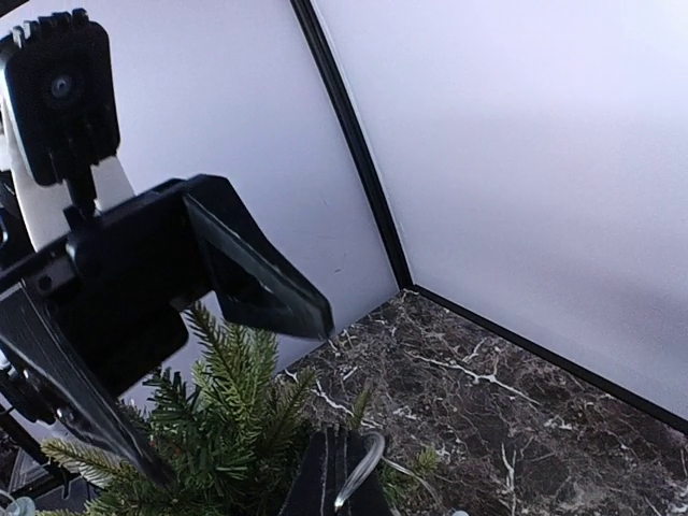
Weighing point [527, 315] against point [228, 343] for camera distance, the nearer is point [228, 343].
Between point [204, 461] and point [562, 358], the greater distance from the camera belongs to point [562, 358].
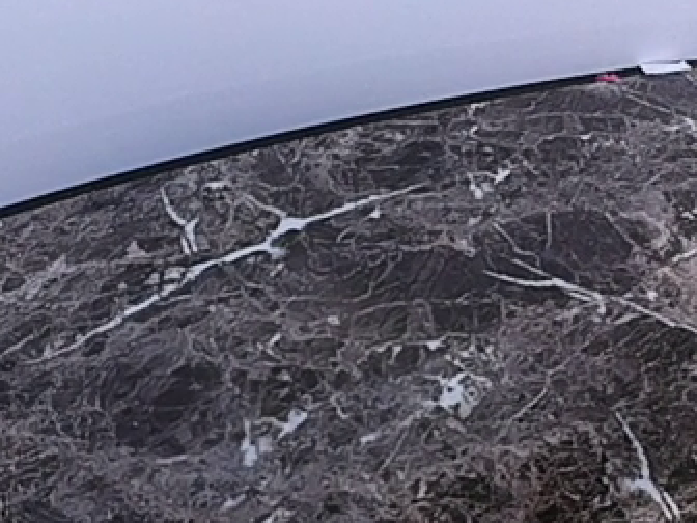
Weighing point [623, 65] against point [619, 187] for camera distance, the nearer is point [619, 187].
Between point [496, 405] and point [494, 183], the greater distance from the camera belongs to point [494, 183].
